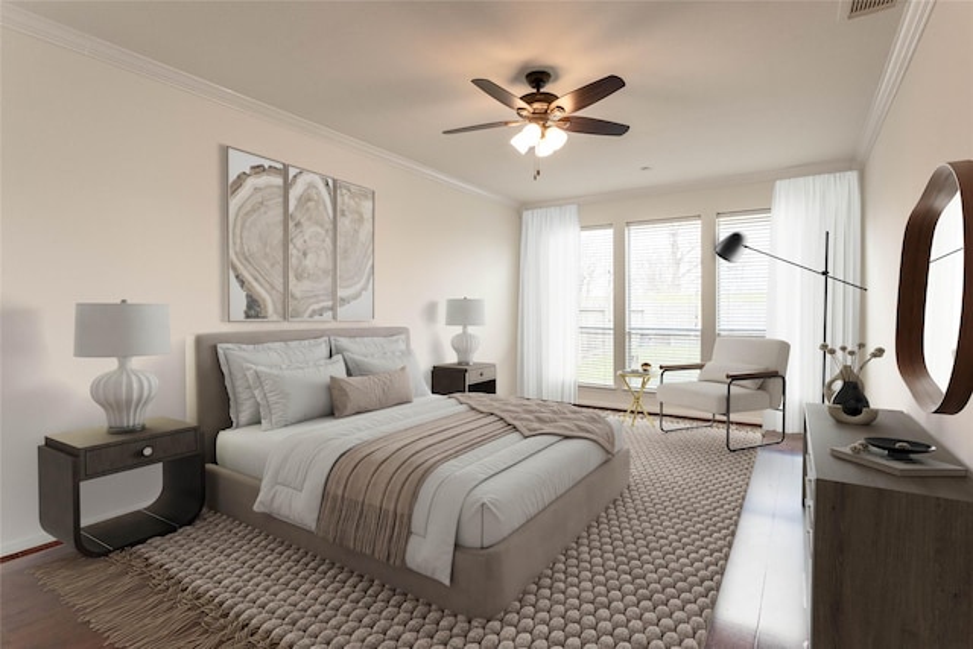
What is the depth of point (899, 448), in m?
1.702
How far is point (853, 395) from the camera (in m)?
2.387
